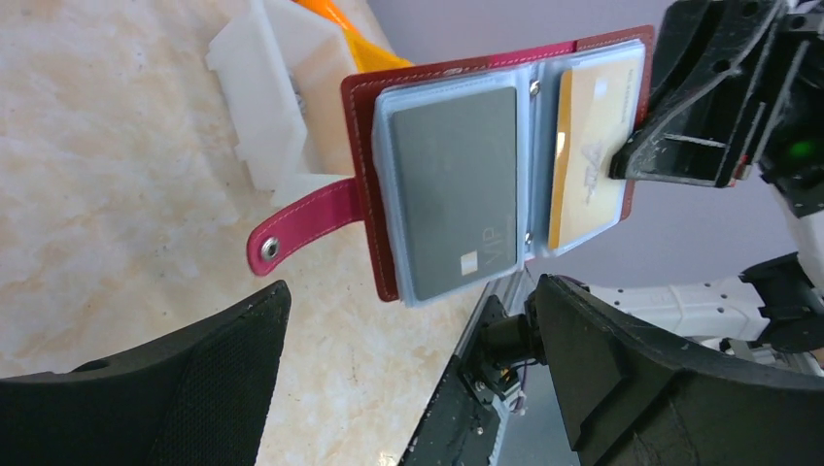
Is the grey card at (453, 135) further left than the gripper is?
nope
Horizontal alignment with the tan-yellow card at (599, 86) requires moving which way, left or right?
right
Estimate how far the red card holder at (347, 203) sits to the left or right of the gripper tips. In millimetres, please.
29 millimetres to the left
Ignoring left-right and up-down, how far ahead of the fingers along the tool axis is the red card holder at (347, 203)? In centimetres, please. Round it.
4 centimetres
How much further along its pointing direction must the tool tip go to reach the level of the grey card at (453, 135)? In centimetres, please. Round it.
5 centimetres
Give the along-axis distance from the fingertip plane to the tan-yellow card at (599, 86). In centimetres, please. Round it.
8 centimetres
